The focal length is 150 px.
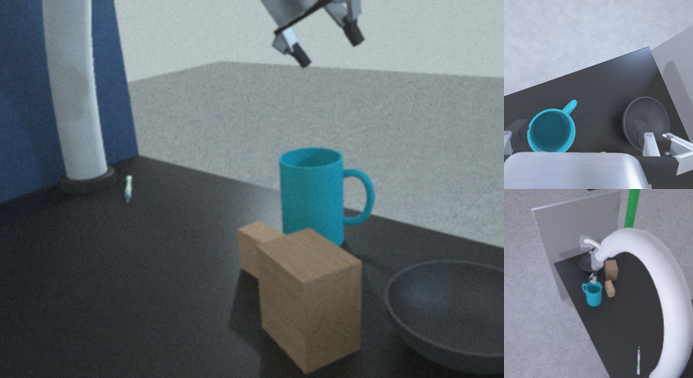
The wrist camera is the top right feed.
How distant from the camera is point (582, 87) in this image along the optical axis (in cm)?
37.9

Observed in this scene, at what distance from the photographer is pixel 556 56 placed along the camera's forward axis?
1024mm

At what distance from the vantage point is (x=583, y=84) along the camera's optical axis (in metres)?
0.381

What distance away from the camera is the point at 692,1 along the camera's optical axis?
1.613 metres

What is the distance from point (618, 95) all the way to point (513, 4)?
1.036 meters

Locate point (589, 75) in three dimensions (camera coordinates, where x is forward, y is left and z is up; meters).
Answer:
(0.390, 0.026, 0.050)

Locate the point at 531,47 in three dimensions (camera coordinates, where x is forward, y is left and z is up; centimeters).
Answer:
(97.0, 45.0, 31.5)

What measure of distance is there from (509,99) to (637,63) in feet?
1.151

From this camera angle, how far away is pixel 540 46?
3.252 ft

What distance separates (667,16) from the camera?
145.6 cm

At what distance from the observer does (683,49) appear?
1.811ft

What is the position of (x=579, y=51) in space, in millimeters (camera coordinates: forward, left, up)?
(1090, 143, 322)

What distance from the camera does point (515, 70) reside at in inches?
36.11

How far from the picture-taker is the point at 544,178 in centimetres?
6.5

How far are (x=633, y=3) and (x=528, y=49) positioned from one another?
0.997 metres
